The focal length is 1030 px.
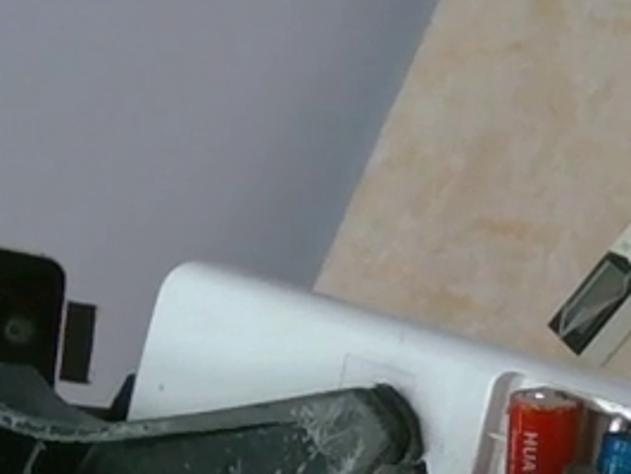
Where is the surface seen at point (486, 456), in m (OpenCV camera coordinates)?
(0.026, 0.034, 0.156)

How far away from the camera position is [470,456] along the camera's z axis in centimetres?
15.6

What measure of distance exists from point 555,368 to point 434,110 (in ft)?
1.88

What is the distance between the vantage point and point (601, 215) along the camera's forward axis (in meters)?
0.57

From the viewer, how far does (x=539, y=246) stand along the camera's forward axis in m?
0.59

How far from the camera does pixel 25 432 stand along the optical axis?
21.1cm

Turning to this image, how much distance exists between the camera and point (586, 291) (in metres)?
0.52

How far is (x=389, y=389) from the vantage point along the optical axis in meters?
0.17

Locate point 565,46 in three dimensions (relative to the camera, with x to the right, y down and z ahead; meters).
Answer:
(0.158, -0.120, 0.645)

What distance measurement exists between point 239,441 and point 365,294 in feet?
1.66

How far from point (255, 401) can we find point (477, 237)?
44.9 cm

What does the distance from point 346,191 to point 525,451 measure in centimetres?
66.5

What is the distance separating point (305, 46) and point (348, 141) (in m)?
0.08

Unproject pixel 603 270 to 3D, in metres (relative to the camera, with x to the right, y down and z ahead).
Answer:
(0.148, 0.016, 0.515)

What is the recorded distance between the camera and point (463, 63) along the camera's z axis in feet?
2.34

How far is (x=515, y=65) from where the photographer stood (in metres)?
0.67

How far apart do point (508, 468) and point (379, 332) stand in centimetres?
3.8

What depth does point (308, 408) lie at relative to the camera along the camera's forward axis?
172 millimetres
